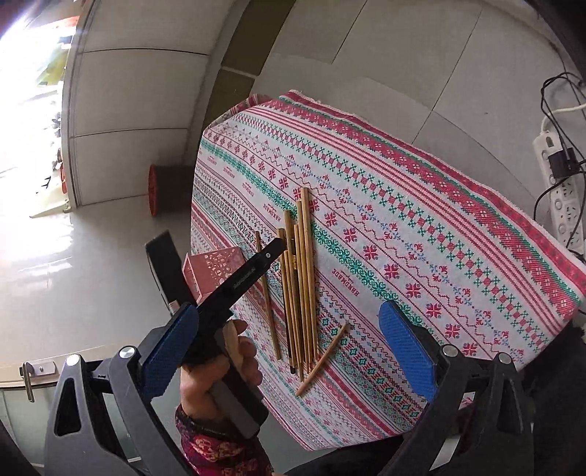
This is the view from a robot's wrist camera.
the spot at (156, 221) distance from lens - 39.1 inches
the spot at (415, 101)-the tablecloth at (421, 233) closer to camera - The tablecloth at (421, 233)
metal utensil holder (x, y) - Not visible
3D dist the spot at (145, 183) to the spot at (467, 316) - 53.7 inches
